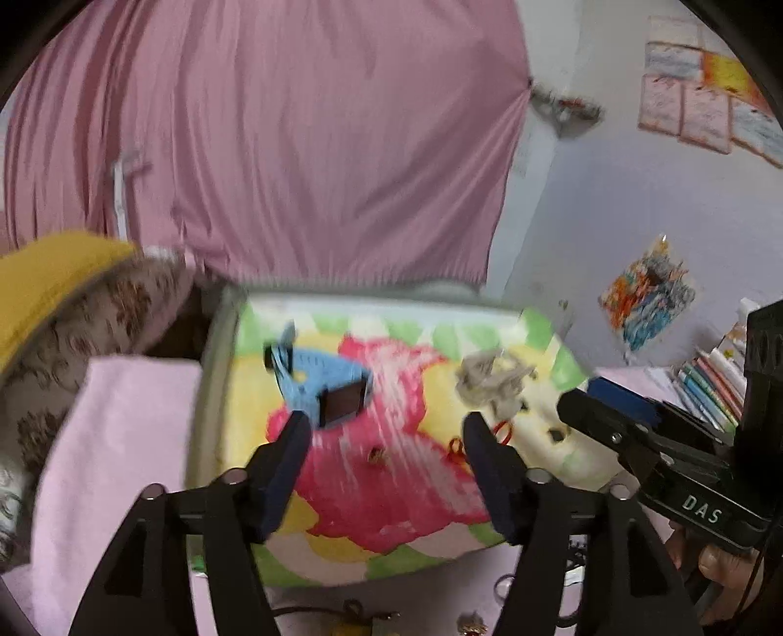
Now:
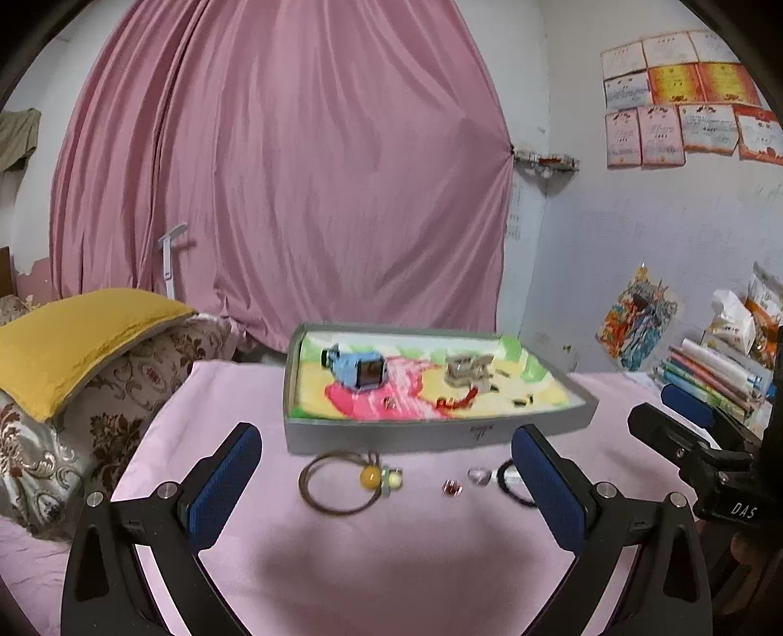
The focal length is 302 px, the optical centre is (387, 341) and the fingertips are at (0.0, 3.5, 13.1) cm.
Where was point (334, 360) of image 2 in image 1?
[283, 375]
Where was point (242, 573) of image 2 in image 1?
out of view
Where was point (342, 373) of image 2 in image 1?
[295, 406]
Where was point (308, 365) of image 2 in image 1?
[244, 364]
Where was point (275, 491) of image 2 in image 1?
out of view
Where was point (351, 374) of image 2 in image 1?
[310, 410]
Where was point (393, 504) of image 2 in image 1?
out of view
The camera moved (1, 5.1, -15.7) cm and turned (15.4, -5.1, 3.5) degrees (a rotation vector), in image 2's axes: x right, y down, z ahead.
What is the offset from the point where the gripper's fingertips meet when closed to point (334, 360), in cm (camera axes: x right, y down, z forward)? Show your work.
Same point in image 1: (283, 375)
Lens distortion: small
Without the rotation = (283, 375) rotated by (-15.4, 5.1, -3.5) degrees = (311, 466)
Disparity in y = 466 - 360 = 106 px
Pixels from centre = 466 - 341 = 125 px
Depth = (focal length * move down - pixels from centre * move ahead) / disparity = (302 * 5.1 - 125 * (-15.7)) / 106 = (1540.2 - (-1962.5)) / 106 = 3502.7 / 106 = 33.0 cm
Right of the camera = (x - centre x) * depth / focal length = (334 - 387) * 33.0 / 302 = -5.8 cm
Down from the camera = (y - centre y) * depth / focal length = (360 - 341) * 33.0 / 302 = 2.1 cm
Offset = (right, down, depth) - fingertips = (-5.8, 2.1, 33.0) - (0.0, 3.5, 13.1) = (-5.8, -1.4, 19.9) cm
Between the fingers? no
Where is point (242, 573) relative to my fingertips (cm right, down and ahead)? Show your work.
Same point in image 1: out of view, so can't triangulate
Depth ~ 11.9 cm
Right of the camera ~ -8.3 cm
Down from the camera ~ 13.3 cm
Offset = (right, down, depth) - fingertips = (-8.3, 13.3, 11.9) - (0.0, 3.5, 13.1) = (-8.3, 9.8, -1.2) cm
Between the fingers? no
